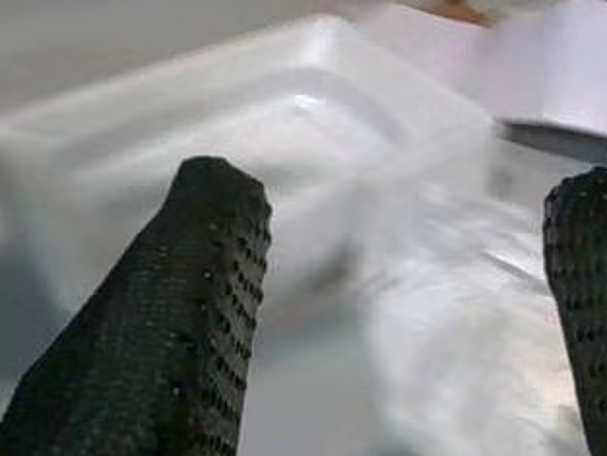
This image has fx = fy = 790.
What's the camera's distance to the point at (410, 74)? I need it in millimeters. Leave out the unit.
302
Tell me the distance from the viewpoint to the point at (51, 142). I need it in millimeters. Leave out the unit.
291
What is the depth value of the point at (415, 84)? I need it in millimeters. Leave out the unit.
299
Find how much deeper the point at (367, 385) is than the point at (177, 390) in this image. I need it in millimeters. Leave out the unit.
160
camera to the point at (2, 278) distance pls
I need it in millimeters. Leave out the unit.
265
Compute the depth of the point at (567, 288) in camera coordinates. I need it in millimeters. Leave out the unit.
99
